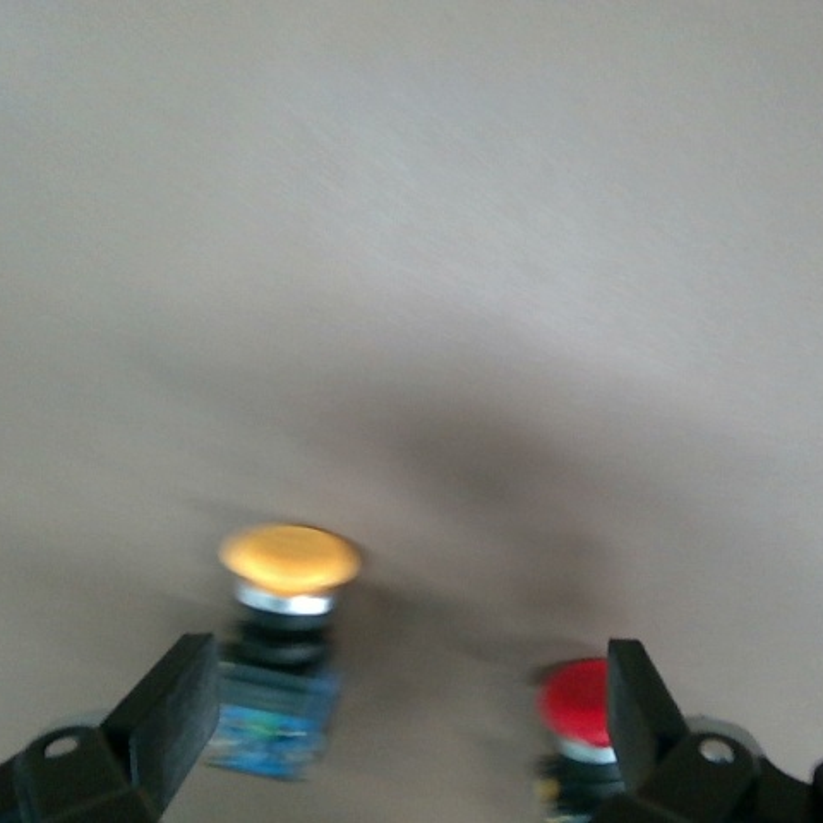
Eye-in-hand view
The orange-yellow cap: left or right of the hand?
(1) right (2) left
2
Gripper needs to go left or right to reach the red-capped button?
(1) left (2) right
2
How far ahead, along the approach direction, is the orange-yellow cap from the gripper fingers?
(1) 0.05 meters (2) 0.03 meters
1
